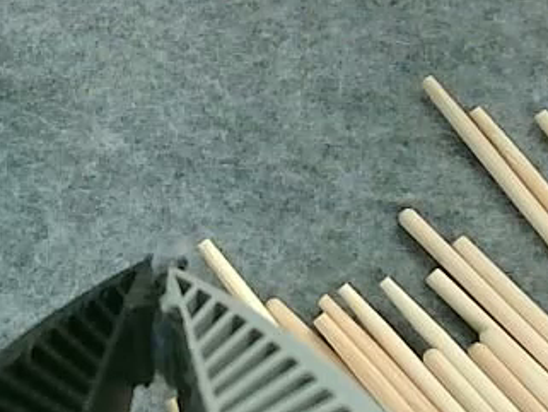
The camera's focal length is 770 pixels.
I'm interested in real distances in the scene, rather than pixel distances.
Going straight from the point at (11, 327) to the point at (280, 241) covers 79 mm.
The distance from the camera to the point at (11, 327) is 208 mm.
Along the camera's viewing axis, the point at (280, 241) is 223 mm out.
From where the picture was taken, the point at (417, 258) is about 226 mm away.
In this image, the depth of the point at (130, 286) is roughly 131 mm.
